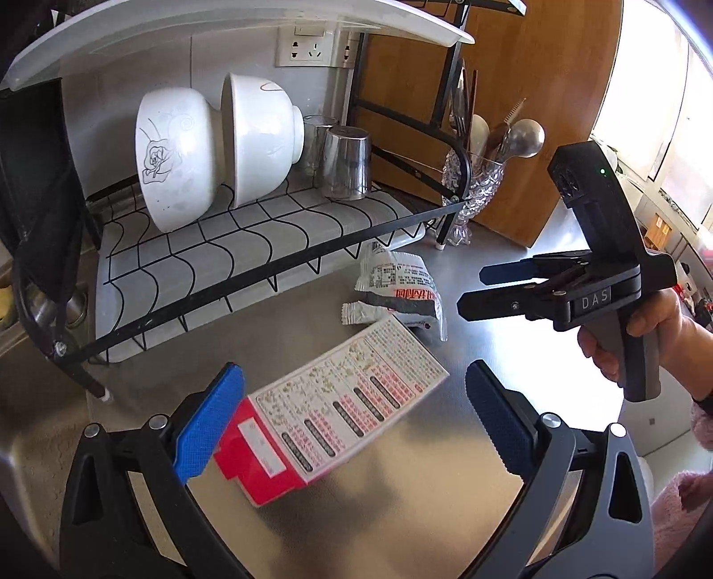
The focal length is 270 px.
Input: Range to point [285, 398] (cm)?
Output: Roughly 13.5 cm from the viewpoint.
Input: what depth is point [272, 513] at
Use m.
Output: Depth: 0.129 m.
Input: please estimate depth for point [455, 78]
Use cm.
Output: It's roughly 22.3 cm from the lens.
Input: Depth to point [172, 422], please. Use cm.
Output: Depth: 6.3 cm.
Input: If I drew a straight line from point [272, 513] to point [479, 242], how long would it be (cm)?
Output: approx 40.1 cm
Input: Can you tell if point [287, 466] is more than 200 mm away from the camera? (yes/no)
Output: No.
